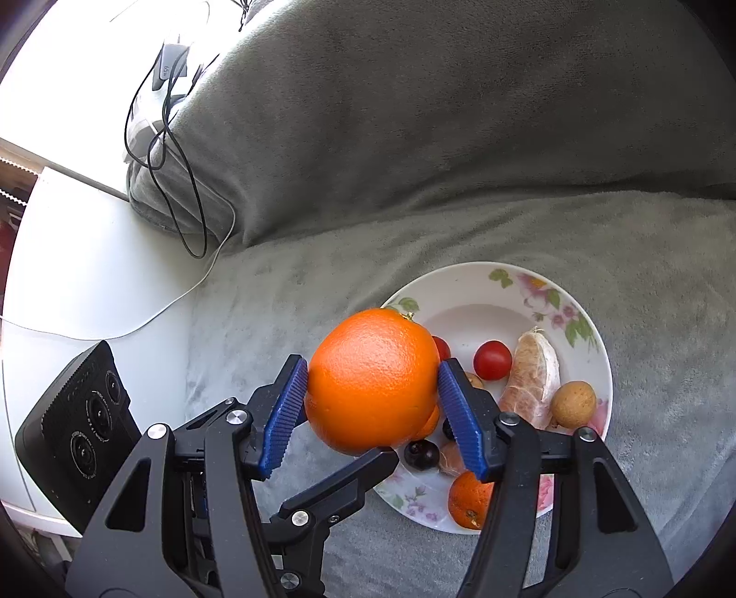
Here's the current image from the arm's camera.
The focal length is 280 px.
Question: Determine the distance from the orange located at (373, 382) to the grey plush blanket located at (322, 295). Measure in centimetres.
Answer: 18.1 centimetres

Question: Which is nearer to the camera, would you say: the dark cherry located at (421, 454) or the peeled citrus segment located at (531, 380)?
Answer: the peeled citrus segment

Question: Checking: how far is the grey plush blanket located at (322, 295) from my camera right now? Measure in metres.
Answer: 0.275 metres

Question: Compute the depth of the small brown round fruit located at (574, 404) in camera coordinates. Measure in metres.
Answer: 0.105 metres

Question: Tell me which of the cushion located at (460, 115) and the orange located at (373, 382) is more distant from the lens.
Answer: the cushion

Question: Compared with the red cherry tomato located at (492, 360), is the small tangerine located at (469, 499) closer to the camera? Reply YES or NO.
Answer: YES

